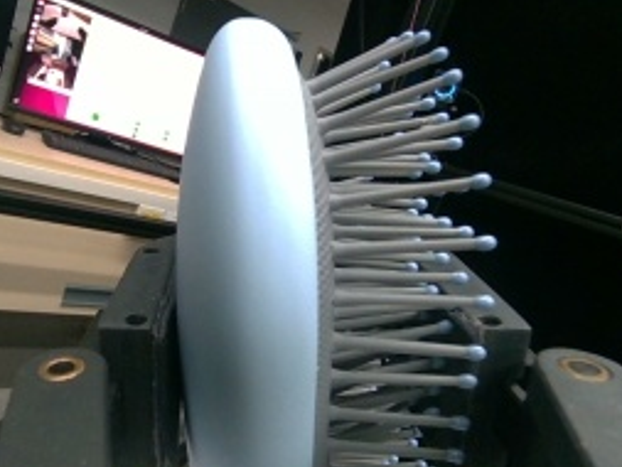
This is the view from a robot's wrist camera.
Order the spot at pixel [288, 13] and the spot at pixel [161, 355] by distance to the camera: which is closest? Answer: Looks like the spot at pixel [161, 355].
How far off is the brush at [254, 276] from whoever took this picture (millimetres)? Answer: 69 mm from the camera.
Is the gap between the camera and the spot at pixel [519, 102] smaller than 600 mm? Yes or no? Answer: No.
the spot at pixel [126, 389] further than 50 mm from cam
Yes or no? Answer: Yes.
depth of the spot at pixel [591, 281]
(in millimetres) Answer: I'd say 1167 mm.
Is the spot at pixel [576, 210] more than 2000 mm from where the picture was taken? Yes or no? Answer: No.
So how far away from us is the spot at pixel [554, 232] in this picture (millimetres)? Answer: Maybe 1229 mm.
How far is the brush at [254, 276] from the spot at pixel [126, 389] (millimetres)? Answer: Estimated: 27 mm.
